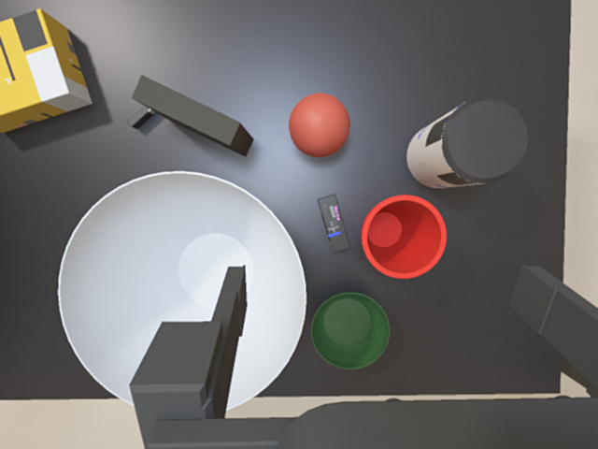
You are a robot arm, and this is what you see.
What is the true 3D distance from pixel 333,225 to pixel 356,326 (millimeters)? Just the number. 132
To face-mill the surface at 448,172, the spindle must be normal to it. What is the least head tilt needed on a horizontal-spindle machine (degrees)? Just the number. 1
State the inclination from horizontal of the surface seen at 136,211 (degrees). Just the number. 64
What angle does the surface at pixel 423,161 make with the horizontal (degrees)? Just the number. 90
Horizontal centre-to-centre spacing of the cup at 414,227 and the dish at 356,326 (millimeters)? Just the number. 121
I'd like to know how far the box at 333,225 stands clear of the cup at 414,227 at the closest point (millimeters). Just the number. 15
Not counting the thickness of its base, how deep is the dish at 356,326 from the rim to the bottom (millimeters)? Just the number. 30
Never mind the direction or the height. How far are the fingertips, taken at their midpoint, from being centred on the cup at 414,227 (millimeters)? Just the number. 64
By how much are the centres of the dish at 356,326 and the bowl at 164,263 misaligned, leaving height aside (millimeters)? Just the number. 173
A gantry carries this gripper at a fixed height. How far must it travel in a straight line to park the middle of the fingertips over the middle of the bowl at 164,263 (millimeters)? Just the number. 150
